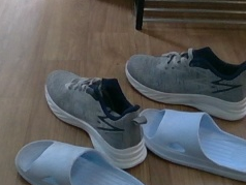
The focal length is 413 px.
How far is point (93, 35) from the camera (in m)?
1.064
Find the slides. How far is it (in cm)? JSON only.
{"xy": [84, 181], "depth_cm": 64.7}
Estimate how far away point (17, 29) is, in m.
1.097
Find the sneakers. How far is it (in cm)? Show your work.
Position in the image: (95, 115)
Edges: (84, 130), (120, 88)
Size in pixels = √((120 − 84)² + (130 − 88)²) = 55 px
Physical size ≈ 10.0 cm
Distance = focal length × physical size ÷ size in pixels = 413 × 10.0 ÷ 55 = 75.1 cm
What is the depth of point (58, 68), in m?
0.941
